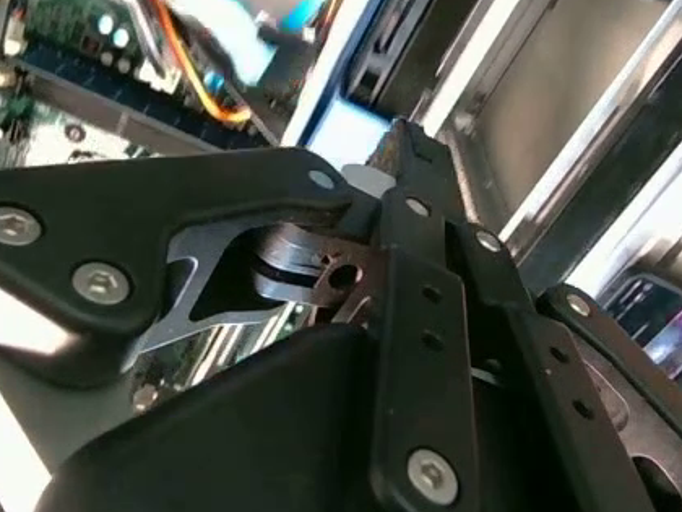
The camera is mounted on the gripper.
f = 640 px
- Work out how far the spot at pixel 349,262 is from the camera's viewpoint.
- 11.3 cm
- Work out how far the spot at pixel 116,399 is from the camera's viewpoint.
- 7.5 cm
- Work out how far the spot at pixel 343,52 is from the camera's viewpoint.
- 20.0 cm
